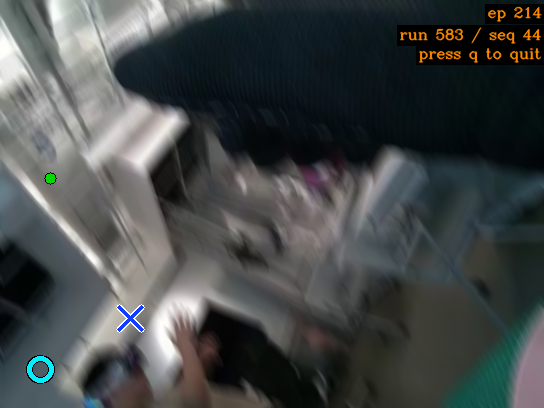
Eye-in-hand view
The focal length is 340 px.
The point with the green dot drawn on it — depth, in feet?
9
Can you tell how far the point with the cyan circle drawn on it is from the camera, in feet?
9
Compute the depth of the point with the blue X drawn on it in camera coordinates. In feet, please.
13
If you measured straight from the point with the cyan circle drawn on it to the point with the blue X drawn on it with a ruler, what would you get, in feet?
4
